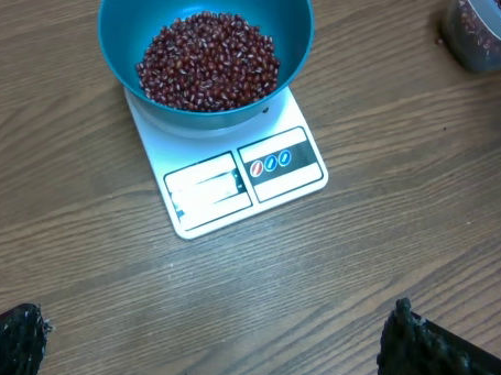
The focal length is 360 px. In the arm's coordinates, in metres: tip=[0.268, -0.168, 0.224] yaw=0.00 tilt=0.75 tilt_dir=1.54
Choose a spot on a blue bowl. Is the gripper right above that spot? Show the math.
Blue bowl: pixel (133, 20)
Where the gripper would land: (209, 311)
Offset right in the image ≈ -0.072 m
Offset up in the image ≈ 0.244 m
Image right, in the arm's axes = (cos(yaw), sin(yaw)) = (cos(0.00), sin(0.00)) = (1.000, 0.000)
Image up, in the arm's axes = (-sin(yaw), cos(yaw)) = (0.000, 1.000)
Move = offset right · image right + offset up · image up = -0.072 · (1.000, 0.000) + 0.244 · (0.000, 1.000) = (-0.072, 0.244) m
Target = tip + move = (0.268, -0.168) + (-0.072, 0.244) = (0.196, 0.076) m
Length of the move = √((-0.072)² + 0.244²) = 0.254 m
Lined up (within 0.02 m)? 0.254 ≥ 0.02, so no
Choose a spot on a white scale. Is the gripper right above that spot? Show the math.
White scale: pixel (236, 172)
Where the gripper would land: (209, 311)
Offset right in the image ≈ 0.022 m
Offset up in the image ≈ 0.124 m
Image right, in the arm's axes = (cos(yaw), sin(yaw)) = (cos(0.00), sin(0.00)) = (1.000, 0.000)
Image up, in the arm's axes = (-sin(yaw), cos(yaw)) = (0.000, 1.000)
Move = offset right · image right + offset up · image up = 0.022 · (1.000, 0.000) + 0.124 · (0.000, 1.000) = (0.022, 0.124) m
Target = tip + move = (0.268, -0.168) + (0.022, 0.124) = (0.290, -0.044) m
Length of the move = √(0.022² + 0.124²) = 0.126 m
Lined up (within 0.02 m)? 0.126 ≥ 0.02, so no
